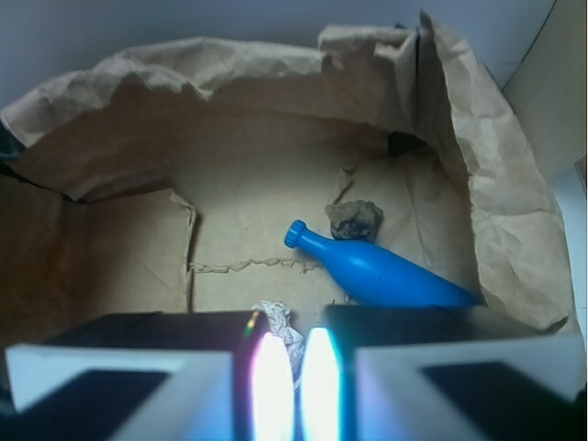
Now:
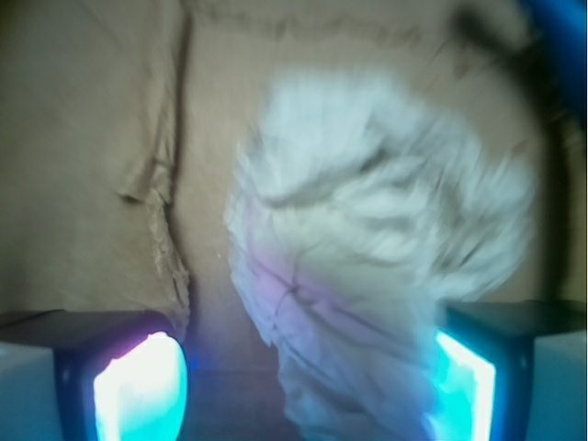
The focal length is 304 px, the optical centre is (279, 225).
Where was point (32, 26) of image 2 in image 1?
[138, 285]
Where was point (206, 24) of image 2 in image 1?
[203, 277]
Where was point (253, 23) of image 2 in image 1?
[220, 273]
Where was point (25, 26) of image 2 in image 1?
[135, 285]
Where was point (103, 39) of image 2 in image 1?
[167, 289]
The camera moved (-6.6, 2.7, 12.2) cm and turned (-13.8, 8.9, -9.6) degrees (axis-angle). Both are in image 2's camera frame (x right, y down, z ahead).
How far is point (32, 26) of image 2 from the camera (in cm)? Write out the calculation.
Match in image 1: (138, 285)
Lens distortion: too large to triangulate
Depth ≈ 7.1 cm
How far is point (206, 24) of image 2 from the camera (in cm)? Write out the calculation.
Match in image 1: (203, 277)
Lens distortion: too large to triangulate
Depth ≈ 7.5 cm
